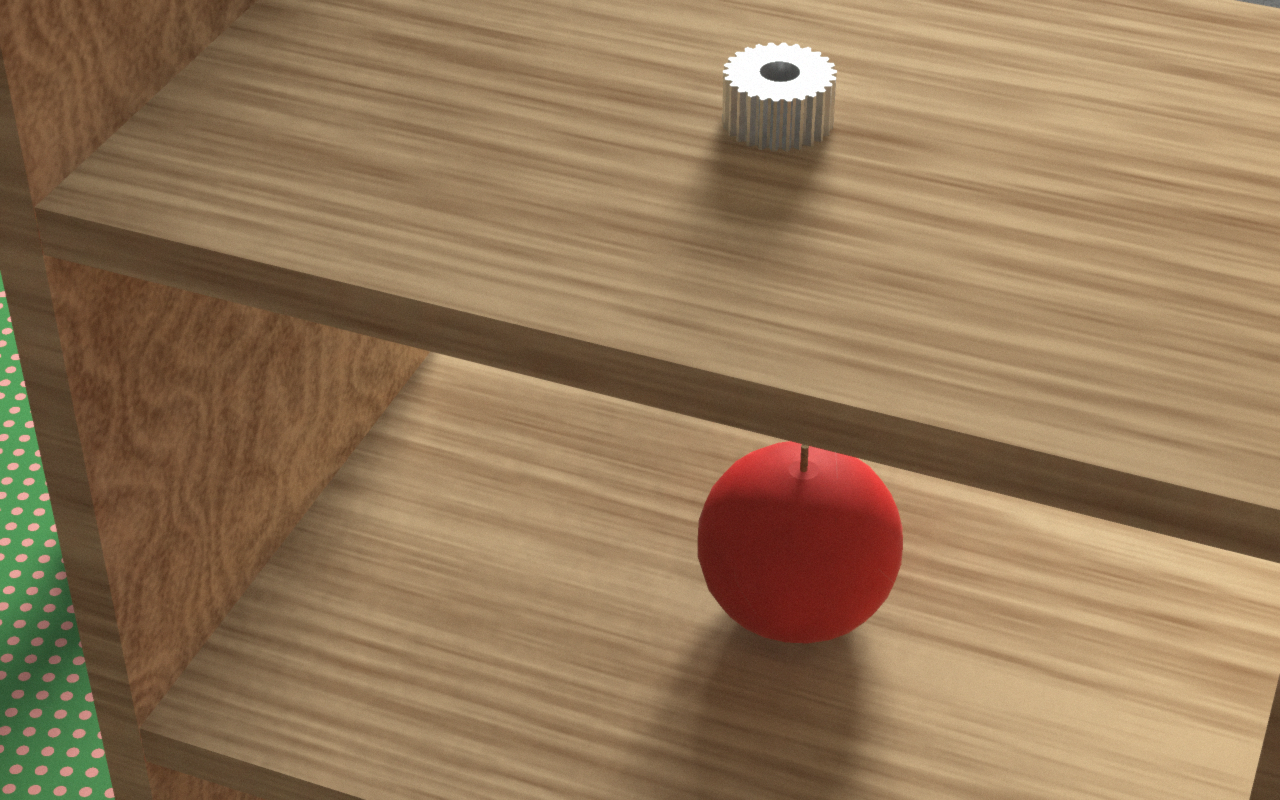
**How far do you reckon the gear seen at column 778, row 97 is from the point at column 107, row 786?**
539 millimeters

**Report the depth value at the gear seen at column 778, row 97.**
636 millimeters

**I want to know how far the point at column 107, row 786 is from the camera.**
1024 millimeters

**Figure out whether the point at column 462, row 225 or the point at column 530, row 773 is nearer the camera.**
the point at column 462, row 225

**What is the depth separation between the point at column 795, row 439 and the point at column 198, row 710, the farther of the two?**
189 millimeters

